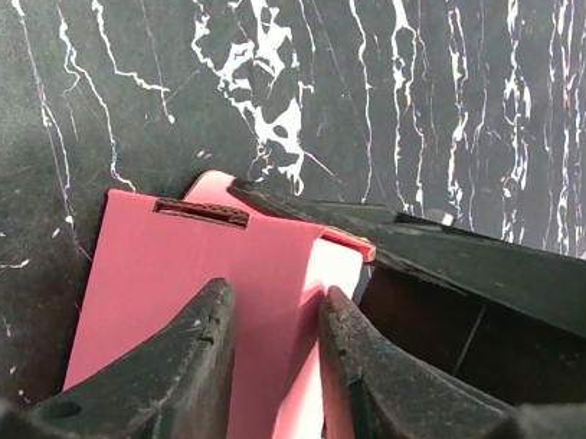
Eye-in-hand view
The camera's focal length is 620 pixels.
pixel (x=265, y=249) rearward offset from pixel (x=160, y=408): 3 in
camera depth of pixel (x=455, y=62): 14 in
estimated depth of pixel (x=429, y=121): 14 in
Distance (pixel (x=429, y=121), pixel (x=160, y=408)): 12 in
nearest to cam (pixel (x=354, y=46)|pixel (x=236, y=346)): pixel (x=236, y=346)
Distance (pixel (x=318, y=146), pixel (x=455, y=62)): 5 in
